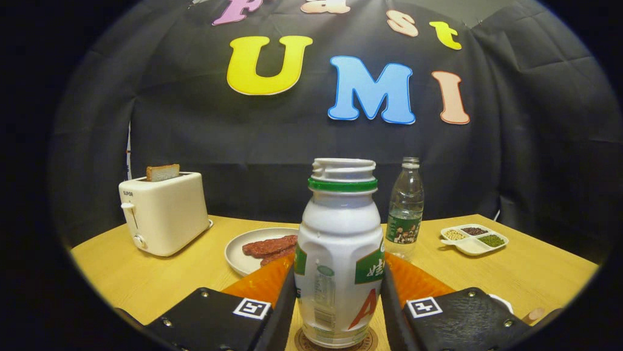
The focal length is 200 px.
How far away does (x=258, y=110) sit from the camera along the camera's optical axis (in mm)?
629

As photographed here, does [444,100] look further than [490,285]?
Yes

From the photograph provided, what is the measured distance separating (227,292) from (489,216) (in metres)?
1.129

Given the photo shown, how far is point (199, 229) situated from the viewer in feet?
1.292

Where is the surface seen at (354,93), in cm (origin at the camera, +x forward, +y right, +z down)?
(64.6, 14.4, -33.8)

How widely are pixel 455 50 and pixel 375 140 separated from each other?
79.9 cm

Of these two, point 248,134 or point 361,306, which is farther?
point 248,134

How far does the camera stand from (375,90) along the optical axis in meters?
0.651

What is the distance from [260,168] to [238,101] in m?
0.279

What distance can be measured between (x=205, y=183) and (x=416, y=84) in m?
0.918

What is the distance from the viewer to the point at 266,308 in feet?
0.216

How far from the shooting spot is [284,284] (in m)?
0.095

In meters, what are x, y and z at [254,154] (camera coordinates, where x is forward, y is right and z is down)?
(0.640, -0.192, -0.079)

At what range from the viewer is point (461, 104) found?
0.666 m

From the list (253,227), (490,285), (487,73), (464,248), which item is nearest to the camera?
(490,285)

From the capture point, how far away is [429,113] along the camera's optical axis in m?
0.668

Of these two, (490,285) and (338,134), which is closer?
(490,285)

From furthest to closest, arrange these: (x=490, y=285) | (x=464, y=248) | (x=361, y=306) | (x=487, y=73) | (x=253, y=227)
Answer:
(x=487, y=73) > (x=253, y=227) > (x=464, y=248) > (x=490, y=285) > (x=361, y=306)

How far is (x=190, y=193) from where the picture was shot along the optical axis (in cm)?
37.5

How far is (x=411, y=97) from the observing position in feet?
2.164

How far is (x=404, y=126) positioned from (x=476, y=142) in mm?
414

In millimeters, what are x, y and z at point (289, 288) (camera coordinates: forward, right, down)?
(95, -15, 72)

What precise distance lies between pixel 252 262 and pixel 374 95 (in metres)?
0.696
